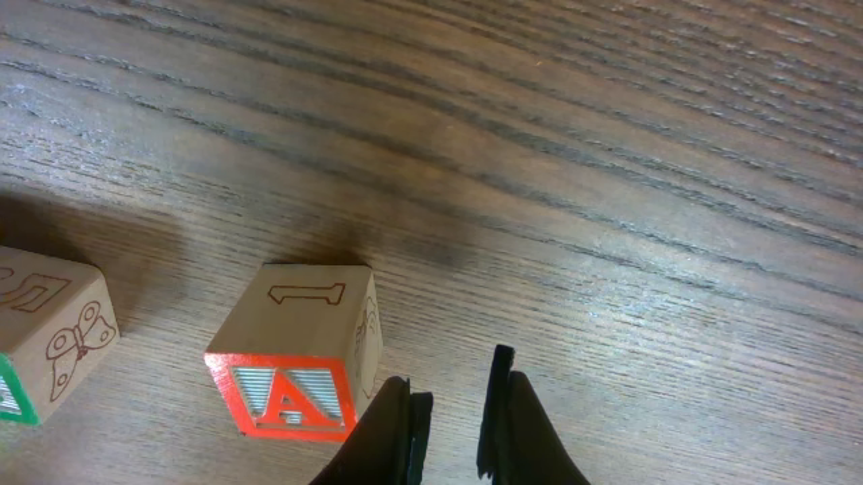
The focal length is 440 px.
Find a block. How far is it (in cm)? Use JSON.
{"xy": [294, 349], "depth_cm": 8.9}
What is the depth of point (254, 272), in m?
0.115
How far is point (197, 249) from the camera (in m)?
0.112
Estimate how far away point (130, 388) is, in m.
0.149
